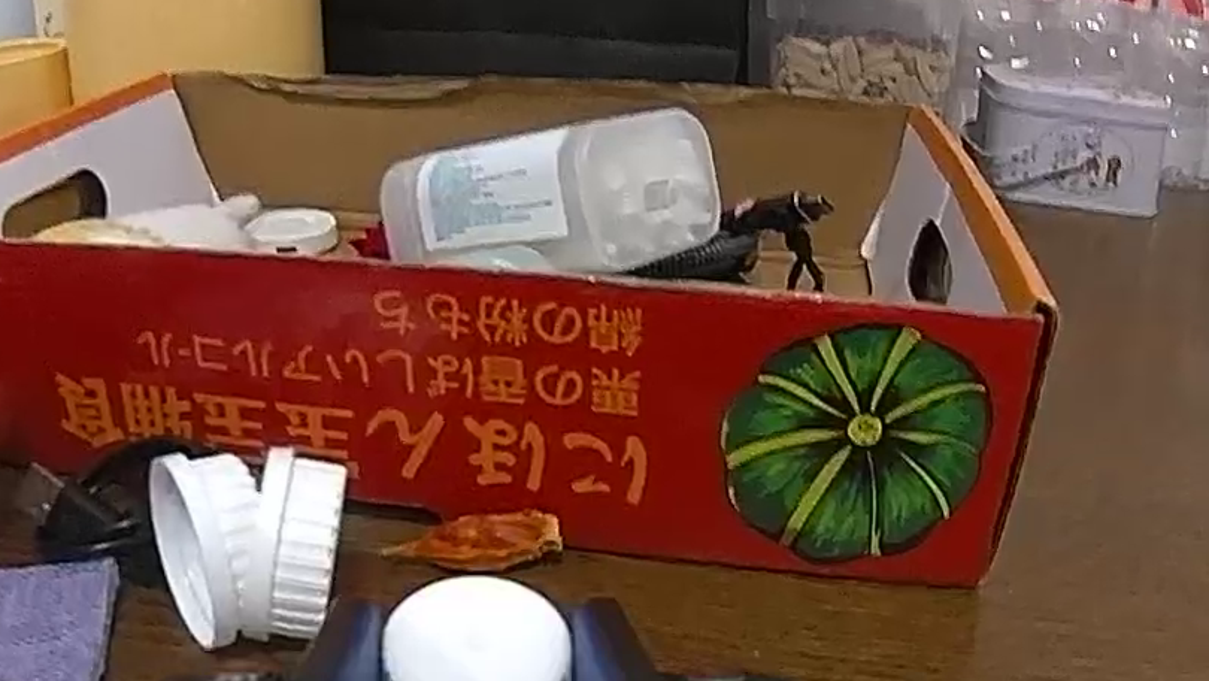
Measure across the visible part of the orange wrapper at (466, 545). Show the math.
Actual size ≈ 4.0 cm
Endpoints: (391, 552), (562, 538)
Size in pixels = sqrt((562 - 391)^2 + (552 - 538)^2) = 172 px
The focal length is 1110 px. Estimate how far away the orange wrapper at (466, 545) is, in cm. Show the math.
Distance from the camera = focal length * actual size / size in pixels = 1110 * 4.0 / 172 = 25.8 cm
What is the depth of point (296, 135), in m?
0.47
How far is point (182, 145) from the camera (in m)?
0.47
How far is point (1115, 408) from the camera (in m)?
0.32
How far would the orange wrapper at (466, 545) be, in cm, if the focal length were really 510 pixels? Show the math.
Distance from the camera = focal length * actual size / size in pixels = 510 * 4.0 / 172 = 11.9 cm
